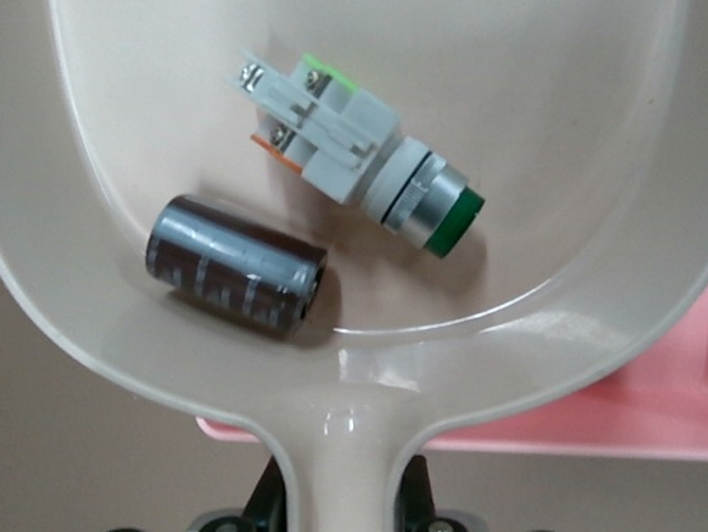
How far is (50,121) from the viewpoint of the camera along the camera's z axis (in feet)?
0.67

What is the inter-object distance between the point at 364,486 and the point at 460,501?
270mm

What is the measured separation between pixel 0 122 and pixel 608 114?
0.20 metres

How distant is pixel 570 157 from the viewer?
20.1cm

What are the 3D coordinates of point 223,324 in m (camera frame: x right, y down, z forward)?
(-0.046, 0.021, 0.200)

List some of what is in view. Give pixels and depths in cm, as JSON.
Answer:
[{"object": "white-grey component", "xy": [348, 156], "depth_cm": 19.4}, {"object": "dark maroon block", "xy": [236, 265], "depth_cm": 19.1}]

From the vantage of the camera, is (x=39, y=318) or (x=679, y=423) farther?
(x=679, y=423)

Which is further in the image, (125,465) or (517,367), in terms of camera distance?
(125,465)

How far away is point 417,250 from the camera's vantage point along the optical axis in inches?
8.12

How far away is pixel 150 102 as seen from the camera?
0.22 metres

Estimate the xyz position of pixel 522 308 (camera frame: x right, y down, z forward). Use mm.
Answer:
(60, 15, 196)

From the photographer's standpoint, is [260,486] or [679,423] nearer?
[260,486]

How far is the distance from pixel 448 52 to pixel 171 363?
14.5 centimetres

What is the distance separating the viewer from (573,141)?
201 mm

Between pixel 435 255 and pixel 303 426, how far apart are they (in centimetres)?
8.0

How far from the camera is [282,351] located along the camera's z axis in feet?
0.64

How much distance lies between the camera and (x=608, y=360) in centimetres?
14.3

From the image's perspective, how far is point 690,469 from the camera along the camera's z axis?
0.36 metres
